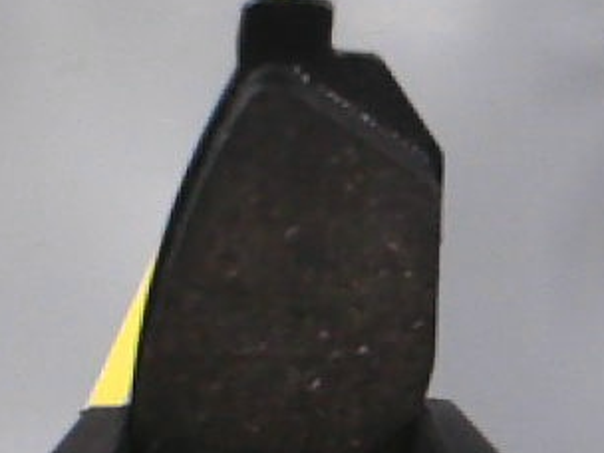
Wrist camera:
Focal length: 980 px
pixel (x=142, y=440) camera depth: 11.9 centimeters
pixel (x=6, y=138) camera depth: 206.5 centimeters
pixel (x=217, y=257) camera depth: 11.5 centimeters
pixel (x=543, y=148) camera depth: 201.9 centimeters
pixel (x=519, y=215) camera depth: 183.9 centimeters
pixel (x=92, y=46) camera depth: 238.7 centimeters
